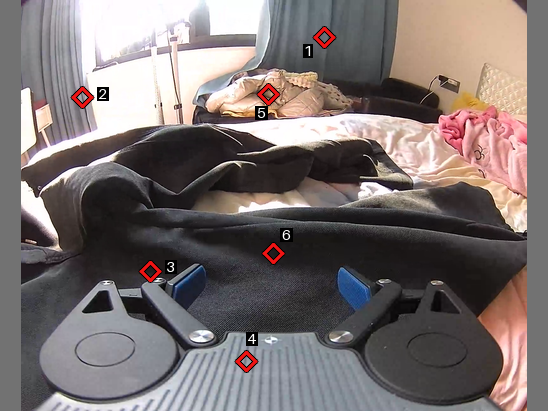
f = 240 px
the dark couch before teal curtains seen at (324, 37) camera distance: 1343 mm
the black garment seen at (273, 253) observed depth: 201 mm
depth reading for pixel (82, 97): 1108 mm
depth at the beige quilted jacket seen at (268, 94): 1153 mm
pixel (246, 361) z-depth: 50 mm
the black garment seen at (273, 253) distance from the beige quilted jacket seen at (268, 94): 1156 mm
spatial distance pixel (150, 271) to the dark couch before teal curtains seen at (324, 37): 1811 mm
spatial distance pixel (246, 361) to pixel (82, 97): 1882 mm
